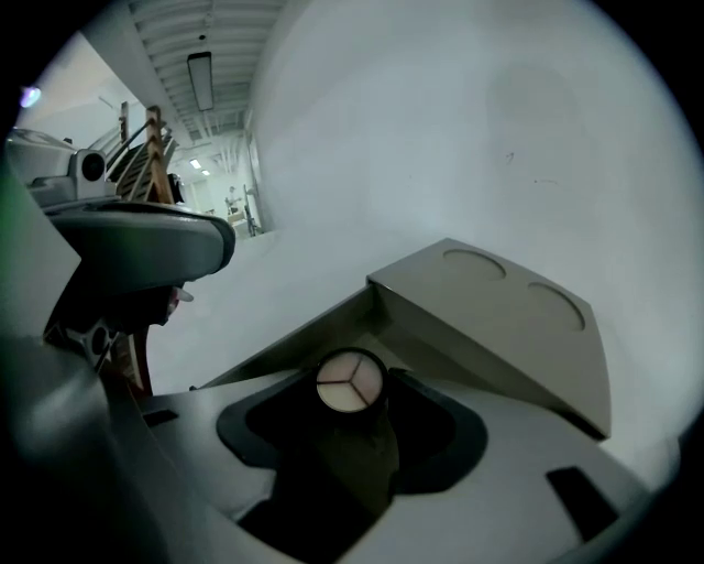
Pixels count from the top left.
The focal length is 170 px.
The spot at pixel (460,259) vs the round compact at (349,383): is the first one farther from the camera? yes
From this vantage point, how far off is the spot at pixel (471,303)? 12.4 cm
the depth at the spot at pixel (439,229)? 38.3 cm
